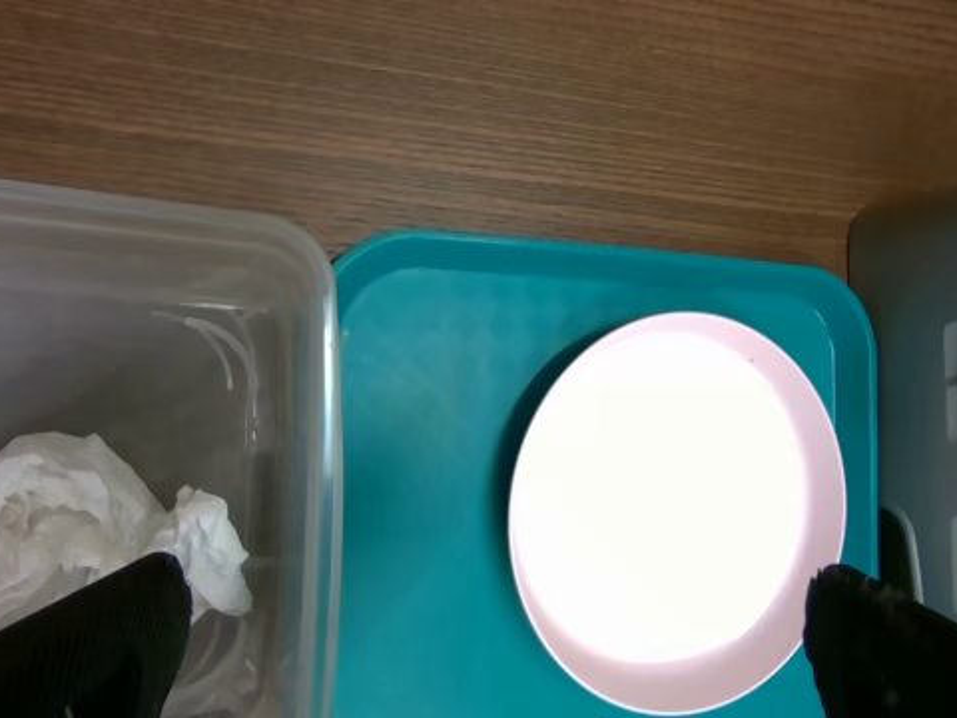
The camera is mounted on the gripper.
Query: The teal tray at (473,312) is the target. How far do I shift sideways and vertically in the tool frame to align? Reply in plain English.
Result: The gripper should go 1.2 cm to the left and 3.9 cm down.
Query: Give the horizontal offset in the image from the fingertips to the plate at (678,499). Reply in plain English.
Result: Estimate: 9.0 cm to the right.
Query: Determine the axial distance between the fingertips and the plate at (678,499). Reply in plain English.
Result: The plate at (678,499) is 19.1 cm ahead.
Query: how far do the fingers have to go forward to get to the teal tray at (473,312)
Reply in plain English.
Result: I'd say 20.6 cm.
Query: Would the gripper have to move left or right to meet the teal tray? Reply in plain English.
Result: Left, judging by the image.
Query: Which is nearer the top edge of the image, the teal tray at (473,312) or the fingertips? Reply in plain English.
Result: The teal tray at (473,312) is nearer the top of the image than the fingertips.
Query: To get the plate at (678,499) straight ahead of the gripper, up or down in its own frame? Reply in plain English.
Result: To aim directly at the plate at (678,499), the end effector must shift, in its own frame, down.
